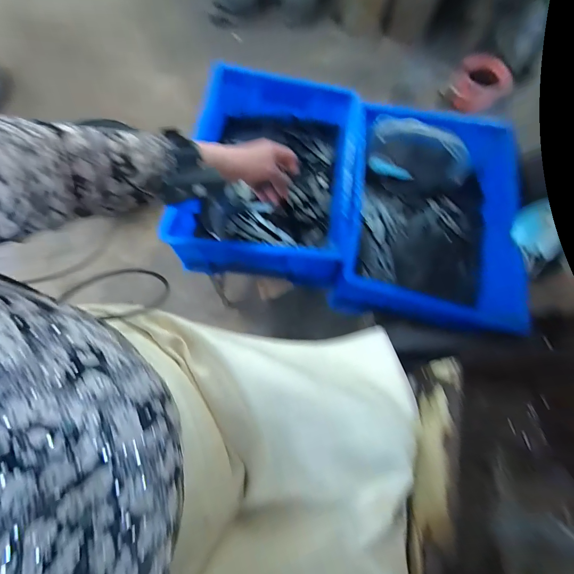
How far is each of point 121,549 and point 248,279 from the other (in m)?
1.14

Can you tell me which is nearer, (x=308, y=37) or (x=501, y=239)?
(x=501, y=239)

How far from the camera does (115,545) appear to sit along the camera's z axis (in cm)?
15.0

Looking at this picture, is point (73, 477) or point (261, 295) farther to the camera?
point (261, 295)

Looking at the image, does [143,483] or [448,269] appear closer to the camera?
[143,483]

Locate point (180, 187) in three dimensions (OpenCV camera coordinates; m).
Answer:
(-0.121, -0.114, 0.360)

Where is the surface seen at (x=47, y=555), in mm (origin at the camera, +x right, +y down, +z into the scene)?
(-103, 115, 136)

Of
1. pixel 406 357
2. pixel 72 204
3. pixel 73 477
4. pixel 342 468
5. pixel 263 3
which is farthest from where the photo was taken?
pixel 263 3

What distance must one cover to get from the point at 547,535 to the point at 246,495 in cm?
39.5

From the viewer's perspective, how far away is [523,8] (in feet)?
4.98

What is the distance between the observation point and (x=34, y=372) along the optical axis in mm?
148

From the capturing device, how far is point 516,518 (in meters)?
0.44

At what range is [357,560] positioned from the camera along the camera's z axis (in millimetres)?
369

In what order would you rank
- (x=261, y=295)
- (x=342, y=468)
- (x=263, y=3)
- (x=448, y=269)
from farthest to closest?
(x=263, y=3), (x=261, y=295), (x=448, y=269), (x=342, y=468)

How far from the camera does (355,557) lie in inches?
14.65

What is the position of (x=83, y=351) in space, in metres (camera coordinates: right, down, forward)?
(-0.115, 0.036, 0.178)

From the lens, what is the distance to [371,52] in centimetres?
176.7

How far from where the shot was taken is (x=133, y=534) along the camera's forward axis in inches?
6.08

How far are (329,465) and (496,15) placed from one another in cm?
221.2

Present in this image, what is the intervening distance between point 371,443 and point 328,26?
2192 millimetres

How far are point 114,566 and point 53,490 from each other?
47 mm

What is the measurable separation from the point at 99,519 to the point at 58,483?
0.086 ft

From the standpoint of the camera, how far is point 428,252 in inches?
24.69
